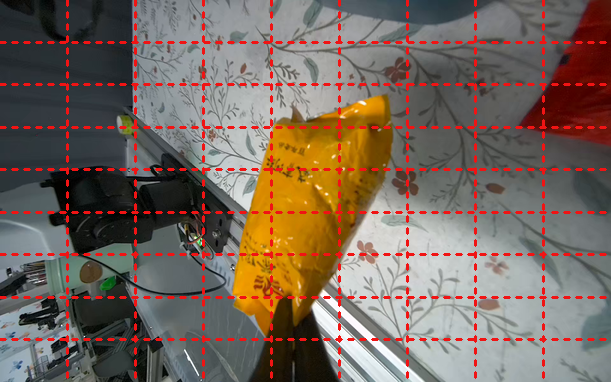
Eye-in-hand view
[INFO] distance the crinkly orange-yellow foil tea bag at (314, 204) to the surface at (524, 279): 14.5cm
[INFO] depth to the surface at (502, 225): 13.0cm
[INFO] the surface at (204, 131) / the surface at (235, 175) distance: 8.4cm
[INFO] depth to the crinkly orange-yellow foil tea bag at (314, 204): 7.9cm
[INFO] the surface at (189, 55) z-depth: 29.8cm
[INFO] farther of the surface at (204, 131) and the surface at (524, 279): The surface at (204, 131)
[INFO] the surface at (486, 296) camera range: 13.9cm
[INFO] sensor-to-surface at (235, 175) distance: 27.6cm
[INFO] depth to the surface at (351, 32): 16.5cm
